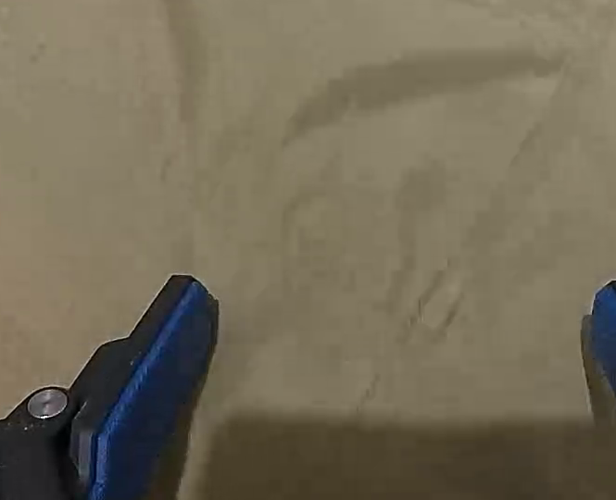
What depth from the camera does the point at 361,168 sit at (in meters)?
0.145

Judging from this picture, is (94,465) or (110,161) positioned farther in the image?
(110,161)

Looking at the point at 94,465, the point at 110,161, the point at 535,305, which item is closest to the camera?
the point at 94,465

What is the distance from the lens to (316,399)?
0.398 feet

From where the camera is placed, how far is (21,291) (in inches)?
5.36

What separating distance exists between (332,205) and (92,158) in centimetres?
6.9

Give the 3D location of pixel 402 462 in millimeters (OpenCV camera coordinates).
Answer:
(18, 46, 115)

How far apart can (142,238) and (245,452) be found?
2.32 inches

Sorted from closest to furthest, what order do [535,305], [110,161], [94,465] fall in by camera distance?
[94,465] < [535,305] < [110,161]

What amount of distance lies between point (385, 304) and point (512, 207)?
4.2cm

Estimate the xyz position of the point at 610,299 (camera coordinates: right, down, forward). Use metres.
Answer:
(0.056, 0.011, 0.098)

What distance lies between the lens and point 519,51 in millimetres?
162

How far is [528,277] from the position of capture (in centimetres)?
13.0

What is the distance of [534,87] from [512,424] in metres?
0.099

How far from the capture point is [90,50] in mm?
167

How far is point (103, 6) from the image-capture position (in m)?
0.174

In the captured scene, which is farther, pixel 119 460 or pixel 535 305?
pixel 535 305

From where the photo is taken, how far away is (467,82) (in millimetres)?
156

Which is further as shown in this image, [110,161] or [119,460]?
[110,161]

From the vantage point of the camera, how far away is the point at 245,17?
168 mm

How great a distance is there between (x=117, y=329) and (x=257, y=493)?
0.050 metres

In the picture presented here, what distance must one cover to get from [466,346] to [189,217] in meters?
0.074

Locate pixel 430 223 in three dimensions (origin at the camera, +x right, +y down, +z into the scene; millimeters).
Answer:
(30, -6, 138)
